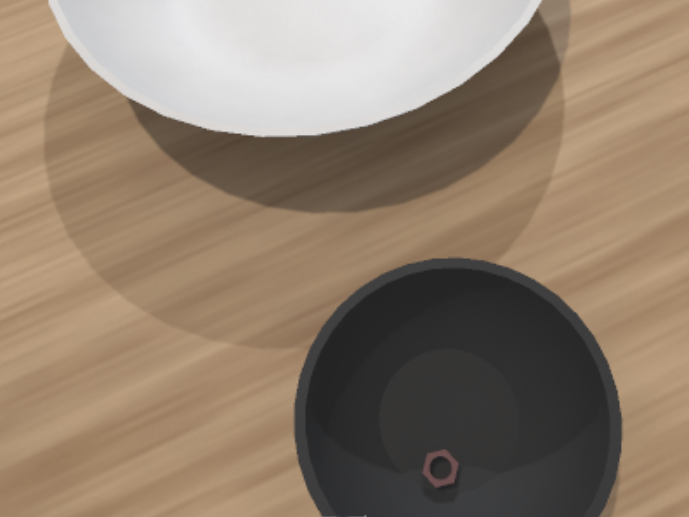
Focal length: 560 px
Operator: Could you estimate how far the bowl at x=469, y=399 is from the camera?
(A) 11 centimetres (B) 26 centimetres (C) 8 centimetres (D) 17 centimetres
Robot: (D) 17 centimetres
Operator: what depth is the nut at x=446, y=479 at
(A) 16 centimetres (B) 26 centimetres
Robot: (A) 16 centimetres
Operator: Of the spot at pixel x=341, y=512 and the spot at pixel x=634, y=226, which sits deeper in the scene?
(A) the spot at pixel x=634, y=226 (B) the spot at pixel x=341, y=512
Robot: (A) the spot at pixel x=634, y=226
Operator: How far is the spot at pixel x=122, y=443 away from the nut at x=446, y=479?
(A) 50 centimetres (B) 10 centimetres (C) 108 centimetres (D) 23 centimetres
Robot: (B) 10 centimetres
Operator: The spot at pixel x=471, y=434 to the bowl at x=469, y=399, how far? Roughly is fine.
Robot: 1 centimetre.
